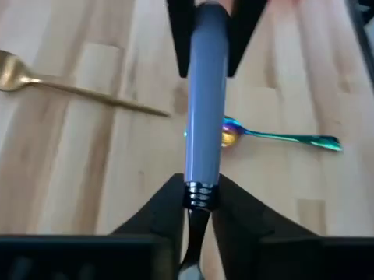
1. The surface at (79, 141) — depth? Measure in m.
0.222 m
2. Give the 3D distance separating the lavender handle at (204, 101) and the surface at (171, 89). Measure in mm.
178 mm
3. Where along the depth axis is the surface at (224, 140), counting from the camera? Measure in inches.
9.6 in
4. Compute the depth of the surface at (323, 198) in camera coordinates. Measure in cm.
25.5 cm
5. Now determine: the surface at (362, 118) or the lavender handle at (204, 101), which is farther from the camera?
the surface at (362, 118)
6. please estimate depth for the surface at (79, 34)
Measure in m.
0.268 m
